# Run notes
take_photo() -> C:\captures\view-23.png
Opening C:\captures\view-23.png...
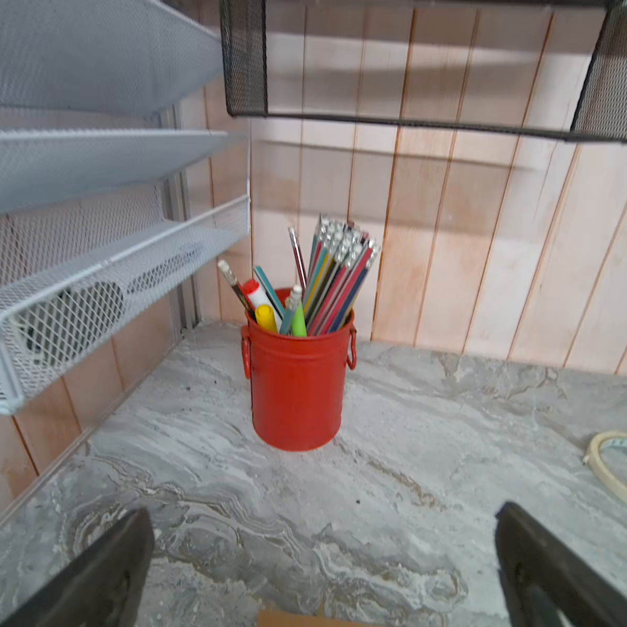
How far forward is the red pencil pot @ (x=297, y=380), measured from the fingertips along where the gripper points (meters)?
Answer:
0.173 m forward.
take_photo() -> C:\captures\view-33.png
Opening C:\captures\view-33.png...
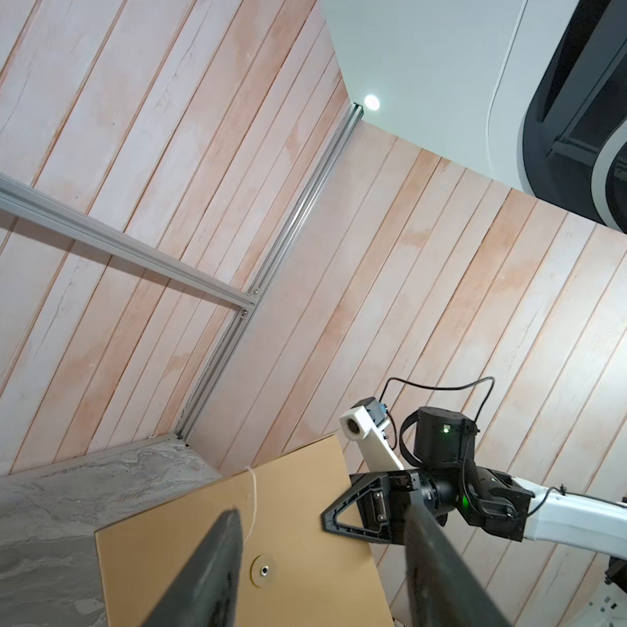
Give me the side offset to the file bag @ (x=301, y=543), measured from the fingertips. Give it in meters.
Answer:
Looks like 0.018 m to the left.
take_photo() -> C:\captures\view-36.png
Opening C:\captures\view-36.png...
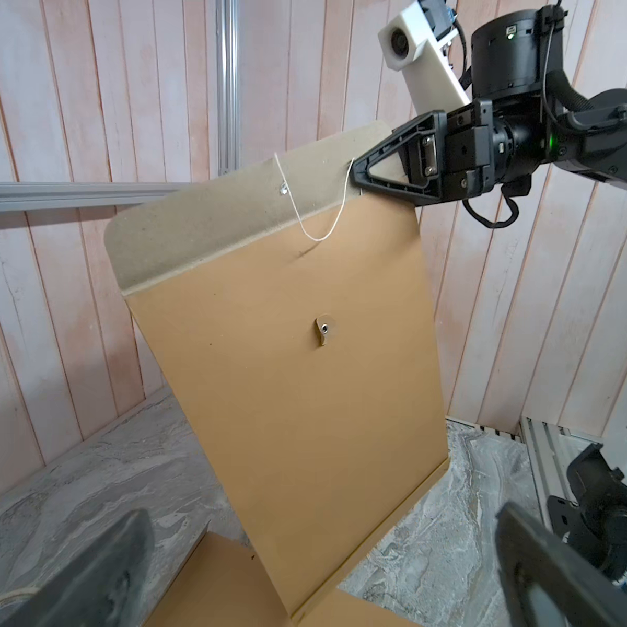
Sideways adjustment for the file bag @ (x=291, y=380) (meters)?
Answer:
About 0.023 m to the left, I think.
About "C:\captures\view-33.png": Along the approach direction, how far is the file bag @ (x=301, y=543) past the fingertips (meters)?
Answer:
Something like 0.135 m.
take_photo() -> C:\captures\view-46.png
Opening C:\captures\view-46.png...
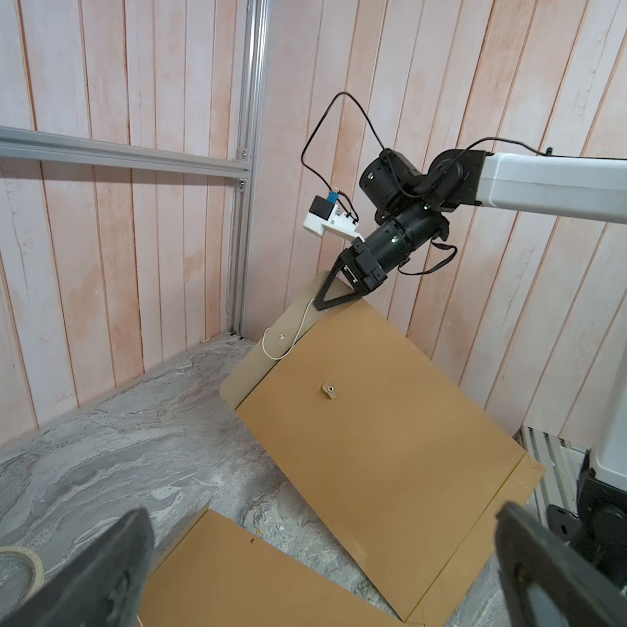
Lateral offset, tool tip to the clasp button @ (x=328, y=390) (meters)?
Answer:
That's 0.009 m to the right.
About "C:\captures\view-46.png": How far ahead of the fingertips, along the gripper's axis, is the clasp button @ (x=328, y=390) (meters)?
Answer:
About 0.323 m along the axis.
